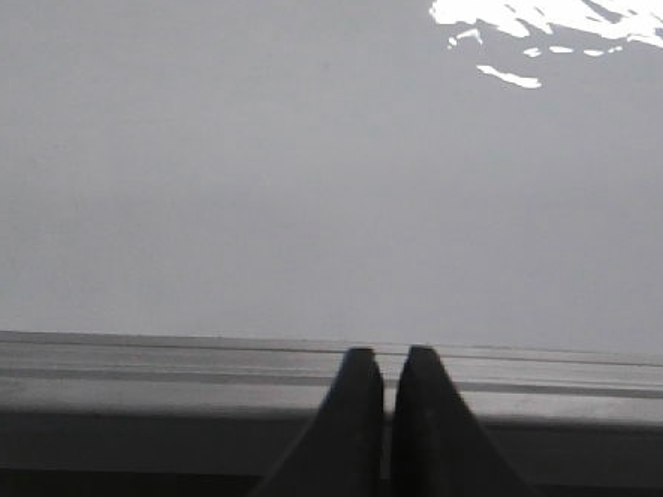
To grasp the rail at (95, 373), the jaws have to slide left.
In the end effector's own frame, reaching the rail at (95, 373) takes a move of 6.9 cm left, 3.0 cm down and 5.3 cm forward.
